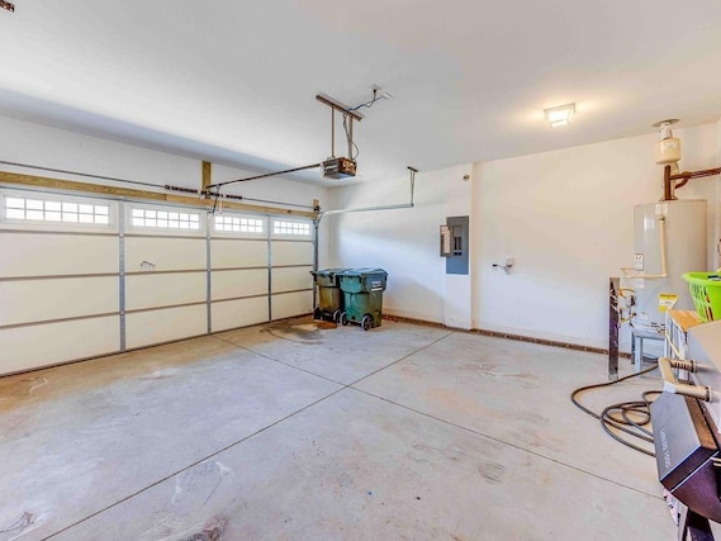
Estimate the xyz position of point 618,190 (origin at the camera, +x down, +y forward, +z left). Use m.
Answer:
(-0.98, 4.15, -3.18)

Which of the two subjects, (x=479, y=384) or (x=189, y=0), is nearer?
(x=189, y=0)

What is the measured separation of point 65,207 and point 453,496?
496 cm

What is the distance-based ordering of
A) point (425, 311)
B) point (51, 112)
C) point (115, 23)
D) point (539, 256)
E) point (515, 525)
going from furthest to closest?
point (425, 311) → point (539, 256) → point (51, 112) → point (115, 23) → point (515, 525)

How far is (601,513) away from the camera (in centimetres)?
171

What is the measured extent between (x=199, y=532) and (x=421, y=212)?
5326 mm

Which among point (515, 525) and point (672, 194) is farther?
point (672, 194)

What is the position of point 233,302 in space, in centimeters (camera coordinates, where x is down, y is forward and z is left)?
(55, 562, 220)

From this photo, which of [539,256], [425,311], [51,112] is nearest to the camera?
[51,112]

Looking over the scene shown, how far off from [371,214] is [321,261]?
1.55m

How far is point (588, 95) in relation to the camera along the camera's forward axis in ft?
9.79

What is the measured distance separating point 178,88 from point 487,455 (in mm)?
3772

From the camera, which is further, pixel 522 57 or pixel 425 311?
pixel 425 311

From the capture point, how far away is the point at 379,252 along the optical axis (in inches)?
259

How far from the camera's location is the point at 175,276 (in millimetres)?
4859

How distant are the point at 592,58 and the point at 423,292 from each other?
4096 mm

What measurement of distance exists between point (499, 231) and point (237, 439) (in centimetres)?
448

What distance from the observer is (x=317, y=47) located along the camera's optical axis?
7.40 feet

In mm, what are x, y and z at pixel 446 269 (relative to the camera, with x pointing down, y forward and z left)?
(-21, 5629, -1454)

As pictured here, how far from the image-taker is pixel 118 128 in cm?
372

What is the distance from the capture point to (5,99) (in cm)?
297

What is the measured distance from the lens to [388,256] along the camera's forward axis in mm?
6449

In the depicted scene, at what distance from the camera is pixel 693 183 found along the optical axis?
3719mm
